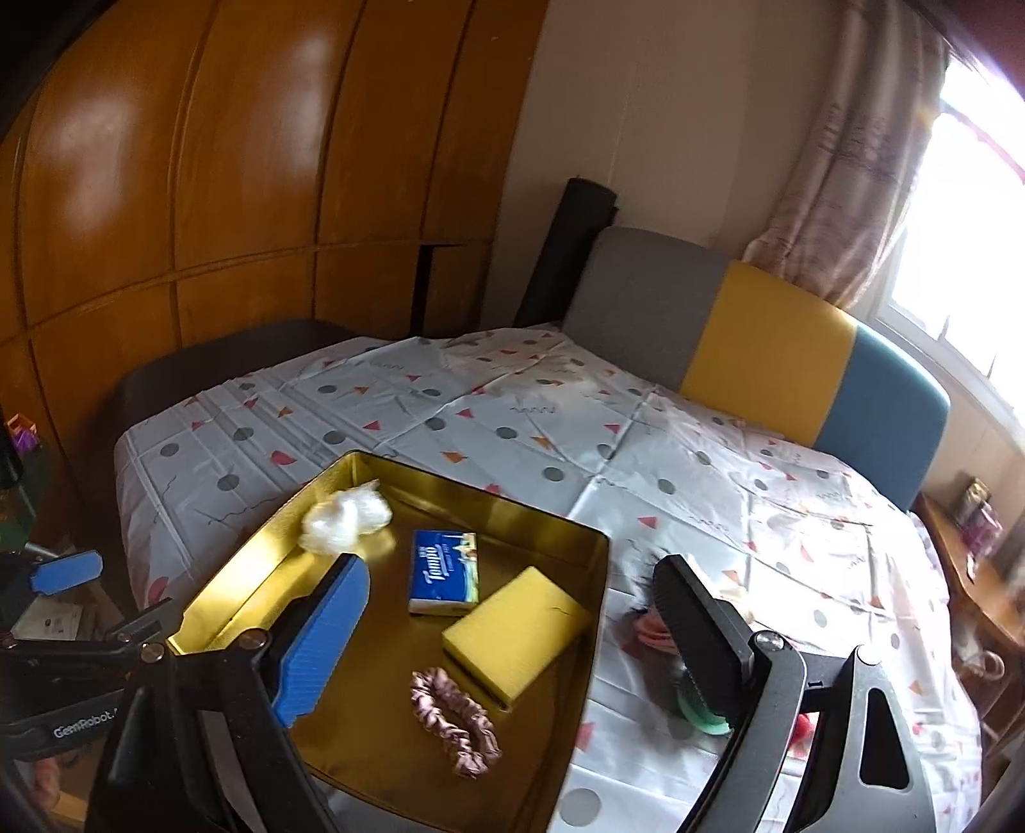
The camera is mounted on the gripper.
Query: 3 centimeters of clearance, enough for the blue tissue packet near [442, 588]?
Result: No.
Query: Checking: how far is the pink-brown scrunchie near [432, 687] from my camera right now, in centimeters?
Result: About 23.5 centimeters.
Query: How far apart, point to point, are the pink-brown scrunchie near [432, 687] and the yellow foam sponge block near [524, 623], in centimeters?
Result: About 8.5 centimeters.
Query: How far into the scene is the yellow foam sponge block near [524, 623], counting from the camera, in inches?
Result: About 10.9 inches.
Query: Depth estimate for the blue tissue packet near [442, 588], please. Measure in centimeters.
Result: About 29.0 centimeters.
